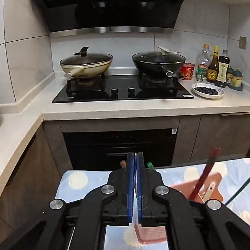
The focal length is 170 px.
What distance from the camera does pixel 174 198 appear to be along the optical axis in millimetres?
72

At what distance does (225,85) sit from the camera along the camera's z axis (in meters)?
0.990

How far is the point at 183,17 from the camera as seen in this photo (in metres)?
1.008

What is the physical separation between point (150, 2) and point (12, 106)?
986 mm

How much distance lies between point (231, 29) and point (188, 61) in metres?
0.497

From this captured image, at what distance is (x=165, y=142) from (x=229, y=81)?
696 millimetres

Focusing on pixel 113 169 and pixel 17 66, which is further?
pixel 113 169

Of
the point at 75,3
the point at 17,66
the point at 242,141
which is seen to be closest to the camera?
the point at 17,66

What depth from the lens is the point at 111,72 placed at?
1201mm

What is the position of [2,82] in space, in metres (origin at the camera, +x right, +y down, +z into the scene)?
(-0.601, -0.192, 0.633)

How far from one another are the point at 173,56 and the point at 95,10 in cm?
57.8

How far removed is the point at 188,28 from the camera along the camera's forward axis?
1.053 meters

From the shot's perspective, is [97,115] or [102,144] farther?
[102,144]

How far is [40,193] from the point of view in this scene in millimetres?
667

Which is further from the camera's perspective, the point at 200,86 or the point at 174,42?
the point at 174,42

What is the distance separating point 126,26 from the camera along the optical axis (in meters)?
0.986

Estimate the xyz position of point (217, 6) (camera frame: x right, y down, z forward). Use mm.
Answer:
(739, -947, 935)

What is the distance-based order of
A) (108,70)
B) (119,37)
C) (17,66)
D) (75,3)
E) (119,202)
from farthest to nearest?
1. (108,70)
2. (119,37)
3. (75,3)
4. (17,66)
5. (119,202)

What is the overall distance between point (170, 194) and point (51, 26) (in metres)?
1.225

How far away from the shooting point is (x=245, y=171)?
0.456 metres

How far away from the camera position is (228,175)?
0.459m

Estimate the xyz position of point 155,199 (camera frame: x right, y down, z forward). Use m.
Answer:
(0.015, 0.037, 0.076)

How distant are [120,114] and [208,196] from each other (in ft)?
1.700
